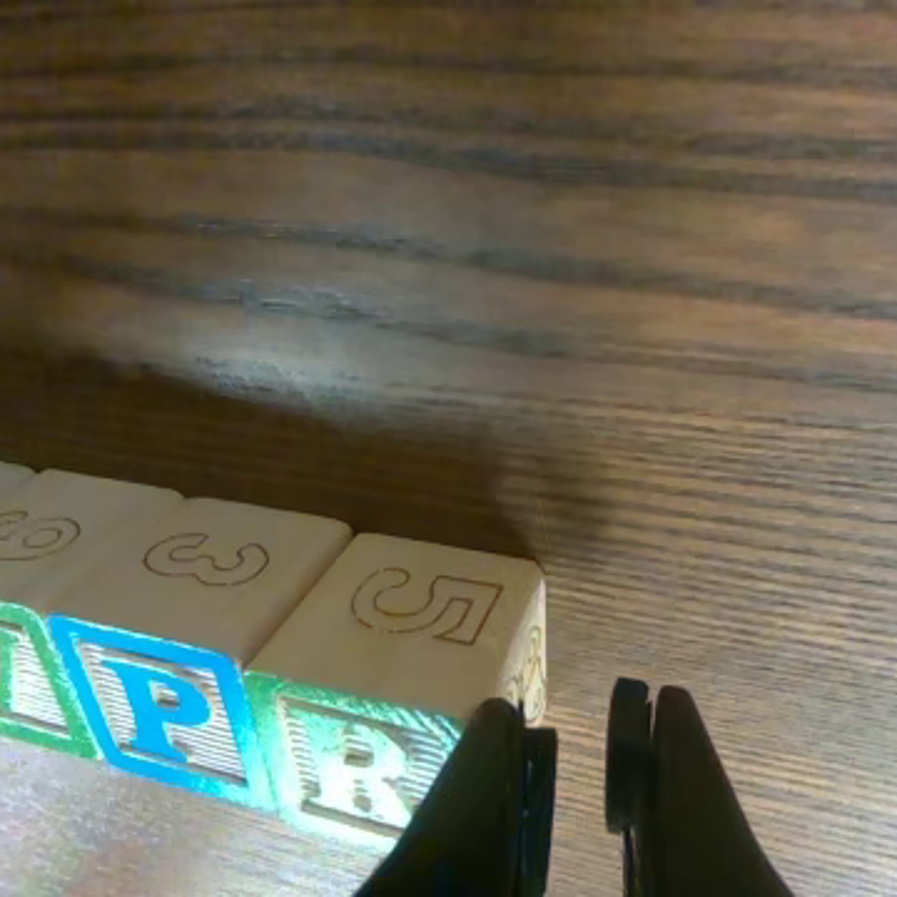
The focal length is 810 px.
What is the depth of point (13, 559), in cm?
11.3
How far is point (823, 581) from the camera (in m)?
0.104
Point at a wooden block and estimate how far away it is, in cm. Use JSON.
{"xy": [412, 639], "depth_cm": 10.1}
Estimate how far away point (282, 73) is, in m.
0.094
